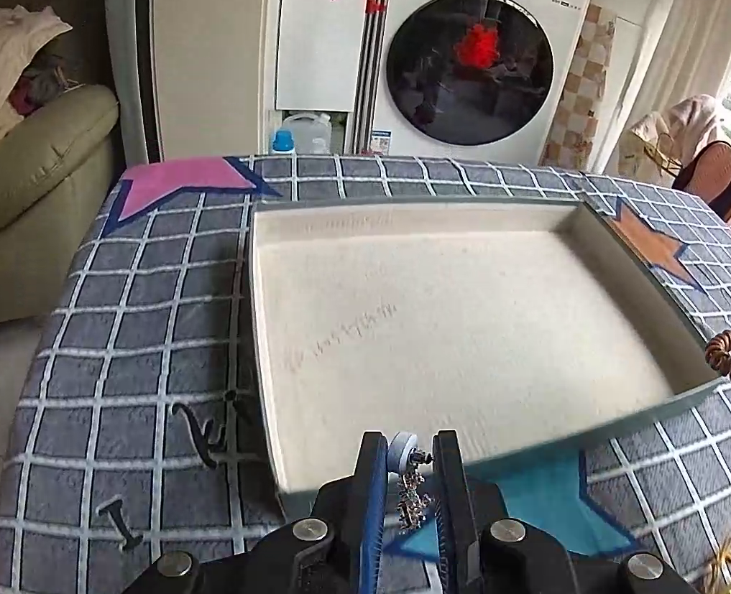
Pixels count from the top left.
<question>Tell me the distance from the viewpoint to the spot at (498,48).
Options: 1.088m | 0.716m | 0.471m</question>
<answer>1.088m</answer>
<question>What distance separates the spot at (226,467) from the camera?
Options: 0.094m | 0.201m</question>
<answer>0.201m</answer>
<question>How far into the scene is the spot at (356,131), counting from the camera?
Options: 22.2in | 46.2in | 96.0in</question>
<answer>46.2in</answer>
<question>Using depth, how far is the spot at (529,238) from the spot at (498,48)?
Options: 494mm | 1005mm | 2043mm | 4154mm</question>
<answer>1005mm</answer>
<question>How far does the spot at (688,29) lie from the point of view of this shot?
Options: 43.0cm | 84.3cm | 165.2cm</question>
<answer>84.3cm</answer>
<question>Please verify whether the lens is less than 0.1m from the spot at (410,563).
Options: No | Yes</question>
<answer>No</answer>
